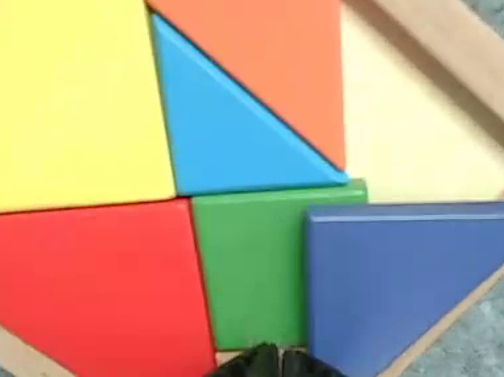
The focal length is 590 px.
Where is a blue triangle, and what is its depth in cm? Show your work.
Position in the image: (230, 144)
Edge pixels: (176, 184), (251, 96)
Apparent size = √((251 - 176)² + (184 - 96)²) = 116 px
Real size ≈ 2.3 cm
Distance from the camera = focal length · real size / apparent size = 590 · 2.3 / 116 = 11.7 cm
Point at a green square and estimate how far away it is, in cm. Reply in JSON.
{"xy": [250, 233], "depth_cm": 12.1}
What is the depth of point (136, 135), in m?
0.115
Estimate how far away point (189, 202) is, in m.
0.120
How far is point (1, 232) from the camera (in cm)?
12.2
